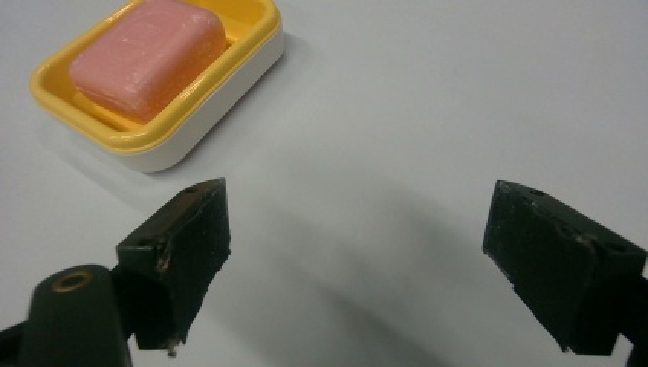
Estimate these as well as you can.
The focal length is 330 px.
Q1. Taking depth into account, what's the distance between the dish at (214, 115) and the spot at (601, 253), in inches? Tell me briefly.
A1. I'd say 6.8 in.

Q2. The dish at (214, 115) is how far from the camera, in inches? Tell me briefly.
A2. I'd estimate 7.2 in.

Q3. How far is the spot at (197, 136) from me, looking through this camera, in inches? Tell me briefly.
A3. The depth is 7.0 in.

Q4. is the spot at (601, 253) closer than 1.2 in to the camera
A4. no

